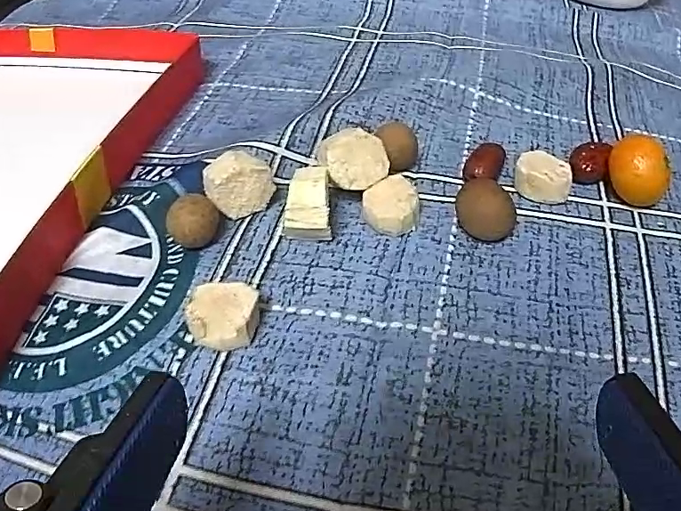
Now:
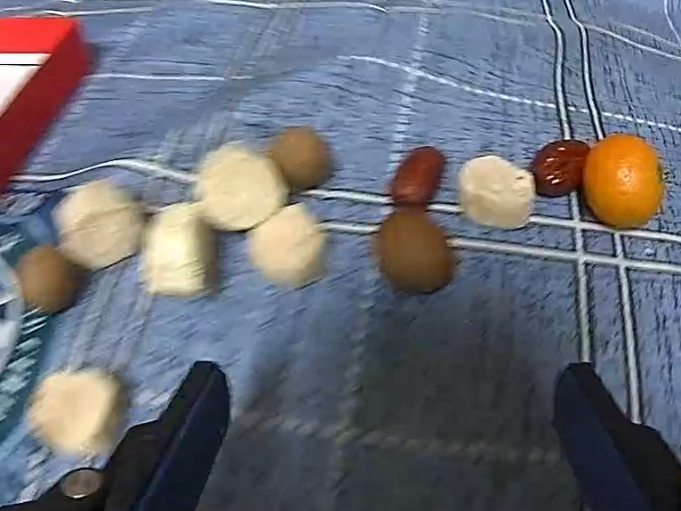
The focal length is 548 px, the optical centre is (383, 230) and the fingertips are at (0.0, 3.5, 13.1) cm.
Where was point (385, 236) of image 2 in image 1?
[461, 203]
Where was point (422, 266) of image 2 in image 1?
[493, 217]
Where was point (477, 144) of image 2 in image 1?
[527, 146]
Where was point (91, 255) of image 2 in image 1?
[231, 206]
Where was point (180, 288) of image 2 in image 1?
[309, 227]
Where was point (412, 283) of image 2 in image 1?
[483, 235]
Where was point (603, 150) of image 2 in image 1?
[623, 146]
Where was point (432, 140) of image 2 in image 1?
[493, 141]
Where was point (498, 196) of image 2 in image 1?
[545, 176]
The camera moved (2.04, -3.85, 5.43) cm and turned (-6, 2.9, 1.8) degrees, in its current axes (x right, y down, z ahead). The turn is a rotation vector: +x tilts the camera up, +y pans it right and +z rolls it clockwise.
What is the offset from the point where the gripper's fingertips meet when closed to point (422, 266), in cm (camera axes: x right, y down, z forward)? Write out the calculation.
Same point in image 1: (493, 217)
Lens distortion: small
With the camera's turn undone = (493, 217) rotated by (6, -2.9, -1.8) degrees = (464, 157)
Shift in y = 157 - 266 = -109 px
Pixels from centre = 157 - 230 = -73 px
Depth = (focal length * move down - pixels from centre * move ahead) / shift = (548 * (-3.85) - (-73) * 5.43) / (-109) = (-2109.8 - (-396.39)) / (-109) = -1713.41 / (-109) = 15.7 cm
Right of the camera = (x - centre x) * depth / focal length = (422 - 383) * 15.7 / 548 = 1.1 cm
Down from the camera = (y - centre y) * depth / focal length = (266 - 230) * 15.7 / 548 = 1.0 cm
From the fingertips = (right, down, depth) - fingertips = (1.1, 1.0, 15.7) - (0.0, 3.5, 13.1) = (1.1, -2.5, 2.6) cm
Would the fingertips close on that exact spot? no
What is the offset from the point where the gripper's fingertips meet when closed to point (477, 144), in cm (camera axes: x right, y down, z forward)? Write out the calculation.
Same point in image 1: (527, 146)
Lens distortion: small
With the camera's turn undone = (527, 146) rotated by (6, -2.9, -1.8) degrees = (497, 83)
Shift in y = 83 - 144 = -61 px
Pixels from centre = 83 - 230 = -147 px
Depth = (focal length * move down - pixels from centre * move ahead) / shift = (548 * (-3.85) - (-147) * 5.43) / (-61) = (-2109.8 - (-798.21)) / (-61) = -1311.59 / (-61) = 21.5 cm
Right of the camera = (x - centre x) * depth / focal length = (477 - 383) * 21.5 / 548 = 3.7 cm
Down from the camera = (y - centre y) * depth / focal length = (144 - 230) * 21.5 / 548 = -3.4 cm
From the fingertips = (right, down, depth) - fingertips = (3.7, -3.4, 21.5) - (0.0, 3.5, 13.1) = (3.7, -6.9, 8.4) cm
Would the fingertips close on that exact spot? no
